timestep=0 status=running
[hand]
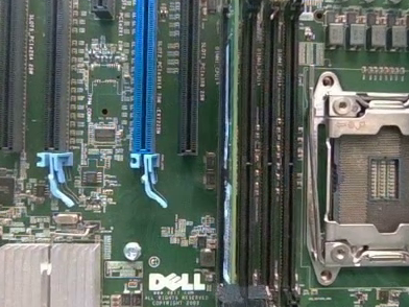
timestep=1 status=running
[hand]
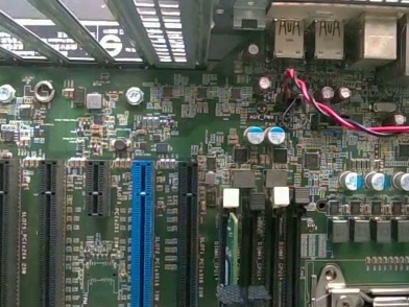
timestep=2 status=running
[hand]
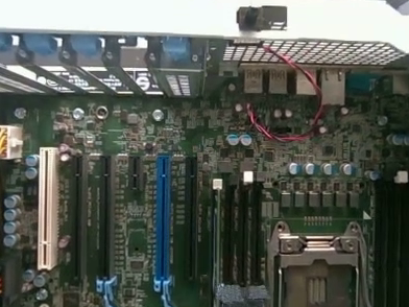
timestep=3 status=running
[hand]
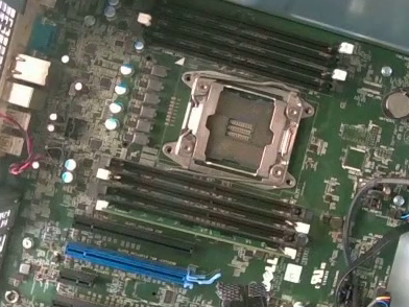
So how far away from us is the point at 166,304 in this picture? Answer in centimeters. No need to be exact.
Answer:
32 cm
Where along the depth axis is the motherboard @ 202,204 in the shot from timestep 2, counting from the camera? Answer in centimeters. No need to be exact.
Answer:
31 cm
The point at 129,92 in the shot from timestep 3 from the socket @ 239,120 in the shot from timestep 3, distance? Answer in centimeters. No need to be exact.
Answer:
9 cm
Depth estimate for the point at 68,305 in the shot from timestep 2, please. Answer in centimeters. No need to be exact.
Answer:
31 cm
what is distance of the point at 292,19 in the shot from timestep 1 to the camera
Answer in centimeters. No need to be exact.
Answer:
18 cm
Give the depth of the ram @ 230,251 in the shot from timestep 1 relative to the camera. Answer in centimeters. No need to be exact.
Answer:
19 cm
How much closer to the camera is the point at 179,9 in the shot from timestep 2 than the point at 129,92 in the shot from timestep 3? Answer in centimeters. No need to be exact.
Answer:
15 cm
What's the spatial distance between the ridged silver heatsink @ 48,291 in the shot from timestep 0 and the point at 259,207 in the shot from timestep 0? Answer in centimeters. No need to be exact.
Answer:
11 cm
